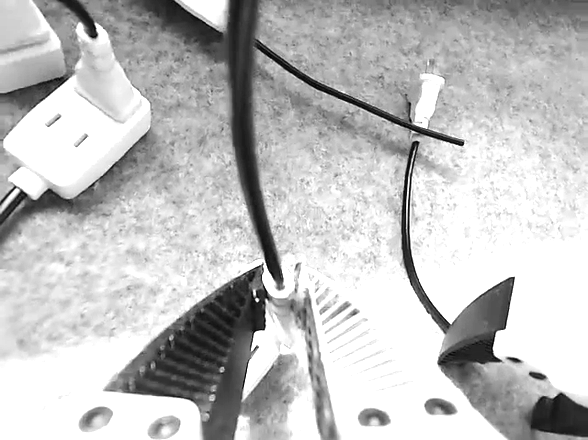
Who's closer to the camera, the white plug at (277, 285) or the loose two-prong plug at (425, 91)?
the white plug
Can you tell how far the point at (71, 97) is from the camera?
14.7 centimetres
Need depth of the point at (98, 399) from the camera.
7.4 centimetres
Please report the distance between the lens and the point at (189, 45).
18.5 centimetres
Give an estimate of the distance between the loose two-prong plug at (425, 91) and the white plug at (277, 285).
14.4 centimetres
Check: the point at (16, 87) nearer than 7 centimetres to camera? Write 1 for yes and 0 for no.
0
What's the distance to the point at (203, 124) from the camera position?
17.6 centimetres
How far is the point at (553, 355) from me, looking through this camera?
12.7 centimetres
